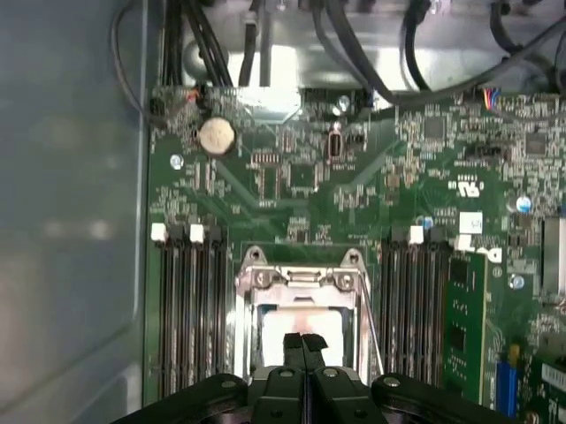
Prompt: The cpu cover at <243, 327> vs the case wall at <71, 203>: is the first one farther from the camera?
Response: Yes.

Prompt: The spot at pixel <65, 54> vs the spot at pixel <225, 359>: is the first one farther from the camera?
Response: No.

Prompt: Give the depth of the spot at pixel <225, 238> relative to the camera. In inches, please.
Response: ~7.9 inches.

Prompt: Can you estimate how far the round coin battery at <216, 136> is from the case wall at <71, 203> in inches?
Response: ~3.3 inches.

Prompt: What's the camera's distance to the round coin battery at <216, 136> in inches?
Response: ~7.7 inches.

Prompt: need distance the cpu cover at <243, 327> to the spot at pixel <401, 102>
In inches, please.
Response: ~5.9 inches.

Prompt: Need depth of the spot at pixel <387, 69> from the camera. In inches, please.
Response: ~8.3 inches.

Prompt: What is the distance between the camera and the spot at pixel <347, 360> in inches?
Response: ~7.7 inches.

